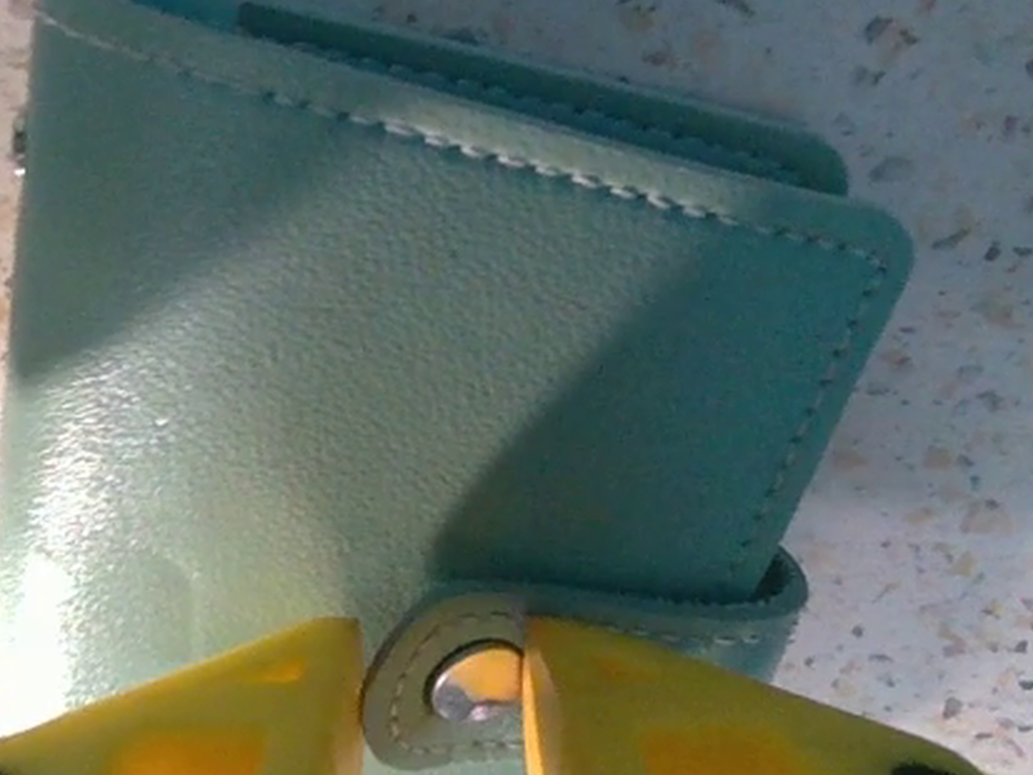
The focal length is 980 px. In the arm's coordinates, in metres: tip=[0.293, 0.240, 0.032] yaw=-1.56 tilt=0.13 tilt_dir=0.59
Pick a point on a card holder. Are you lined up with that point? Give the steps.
Card holder: pixel (378, 343)
Where the gripper would land: (443, 668)
Offset right in the image ≈ -0.005 m
Offset up in the image ≈ 0.033 m
Image right, in the arm's axes = (cos(yaw), sin(yaw)) = (cos(-1.56), sin(-1.56)) = (0.011, -1.000)
Image up, in the arm's axes = (-sin(yaw), cos(yaw)) = (1.000, 0.011)
Move = offset right × image right + offset up × image up = -0.005 × (0.011, -1.000) + 0.033 × (1.000, 0.011) = (0.033, 0.005) m
New position = tip + move = (0.293, 0.240) + (0.033, 0.005) = (0.326, 0.245) m
Length of the move = √(0.033² + 0.005²) = 0.033 m
Lined up (within 0.02 m)? 0.033 ≥ 0.02, so no
